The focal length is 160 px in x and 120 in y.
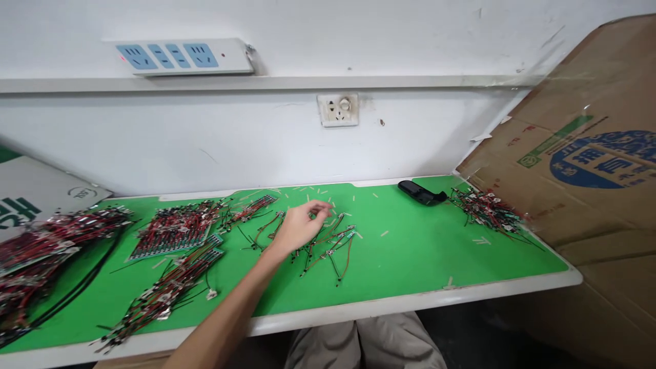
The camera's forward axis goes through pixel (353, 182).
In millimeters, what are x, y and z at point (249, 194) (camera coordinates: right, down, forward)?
(-303, 45, 471)

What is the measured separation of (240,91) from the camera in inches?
11.87

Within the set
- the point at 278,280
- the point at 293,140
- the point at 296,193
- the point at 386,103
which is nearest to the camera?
the point at 278,280

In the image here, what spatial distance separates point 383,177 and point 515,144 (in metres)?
0.35

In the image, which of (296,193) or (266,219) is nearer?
(266,219)

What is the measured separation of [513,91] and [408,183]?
14.28 inches

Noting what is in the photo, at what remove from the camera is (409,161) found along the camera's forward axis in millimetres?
524

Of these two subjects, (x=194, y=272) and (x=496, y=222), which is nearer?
(x=194, y=272)

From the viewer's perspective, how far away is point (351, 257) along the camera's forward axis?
1.055 ft

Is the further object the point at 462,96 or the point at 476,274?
the point at 462,96

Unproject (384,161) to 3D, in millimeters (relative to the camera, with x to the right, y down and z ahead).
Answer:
(96, -92, 506)

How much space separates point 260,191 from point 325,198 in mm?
199

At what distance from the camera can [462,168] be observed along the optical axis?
54.0 cm

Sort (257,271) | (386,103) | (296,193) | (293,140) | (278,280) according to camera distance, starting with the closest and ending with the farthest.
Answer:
(257,271), (278,280), (386,103), (293,140), (296,193)

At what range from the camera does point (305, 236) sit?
0.884ft

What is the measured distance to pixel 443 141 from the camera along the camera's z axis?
47.7cm

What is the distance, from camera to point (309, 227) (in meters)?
0.28

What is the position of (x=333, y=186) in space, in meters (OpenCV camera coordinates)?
(-0.062, 0.013, 0.503)

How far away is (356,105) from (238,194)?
454mm

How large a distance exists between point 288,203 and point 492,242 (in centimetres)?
49.8

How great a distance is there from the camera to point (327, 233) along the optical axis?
36.2 cm

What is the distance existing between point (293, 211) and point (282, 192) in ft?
0.72

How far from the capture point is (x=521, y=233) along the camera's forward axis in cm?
36.5
